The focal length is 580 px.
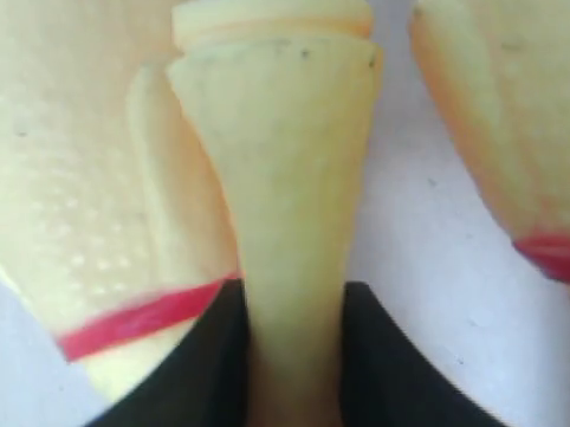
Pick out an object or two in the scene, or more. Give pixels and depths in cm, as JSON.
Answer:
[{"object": "small chicken", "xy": [283, 123], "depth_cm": 9.0}]

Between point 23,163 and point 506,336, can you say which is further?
point 506,336

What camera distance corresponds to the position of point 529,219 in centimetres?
10.2

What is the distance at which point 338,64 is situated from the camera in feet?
0.293

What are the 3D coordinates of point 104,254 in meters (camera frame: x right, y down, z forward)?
(-0.040, 0.009, 0.130)

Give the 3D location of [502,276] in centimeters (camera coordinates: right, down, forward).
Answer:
(5.5, 1.6, 15.0)

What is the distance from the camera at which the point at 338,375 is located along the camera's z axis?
83 mm

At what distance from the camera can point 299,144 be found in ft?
0.300

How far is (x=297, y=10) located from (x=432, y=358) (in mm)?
107

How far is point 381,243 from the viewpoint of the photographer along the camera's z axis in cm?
16.2

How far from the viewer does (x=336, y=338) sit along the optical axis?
97mm

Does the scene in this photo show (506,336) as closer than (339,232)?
No

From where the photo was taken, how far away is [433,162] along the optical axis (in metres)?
0.154

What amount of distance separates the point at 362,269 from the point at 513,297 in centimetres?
4.0

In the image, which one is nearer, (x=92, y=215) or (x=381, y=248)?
(x=92, y=215)

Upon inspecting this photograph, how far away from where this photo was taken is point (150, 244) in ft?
0.430

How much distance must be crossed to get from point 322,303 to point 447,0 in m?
0.057

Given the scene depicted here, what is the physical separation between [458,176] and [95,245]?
91 millimetres
